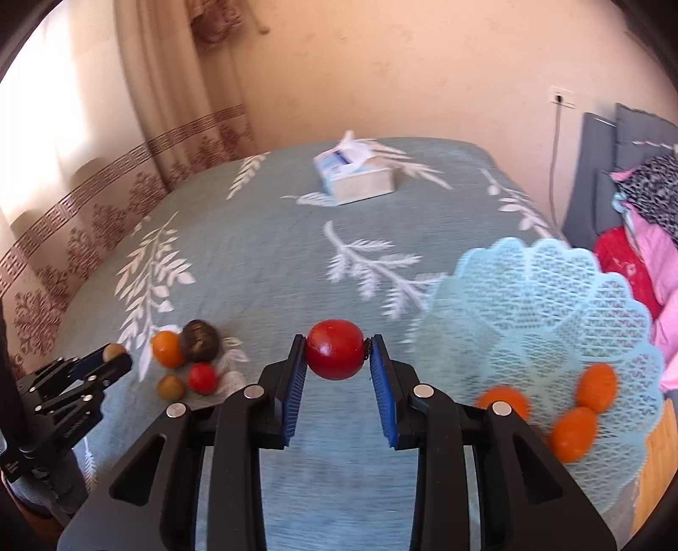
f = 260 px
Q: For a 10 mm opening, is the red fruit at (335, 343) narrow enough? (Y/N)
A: N
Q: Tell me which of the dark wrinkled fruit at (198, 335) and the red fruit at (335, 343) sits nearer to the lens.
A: the red fruit
